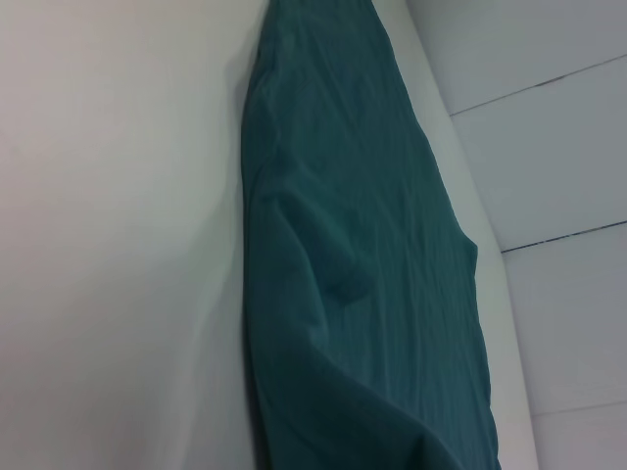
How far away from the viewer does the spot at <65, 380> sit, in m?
0.155 meters
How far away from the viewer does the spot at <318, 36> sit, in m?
0.438 meters
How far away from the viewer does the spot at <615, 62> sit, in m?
0.960 meters
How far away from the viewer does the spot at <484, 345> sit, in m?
0.728 meters
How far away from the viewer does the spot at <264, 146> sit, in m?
0.291 meters
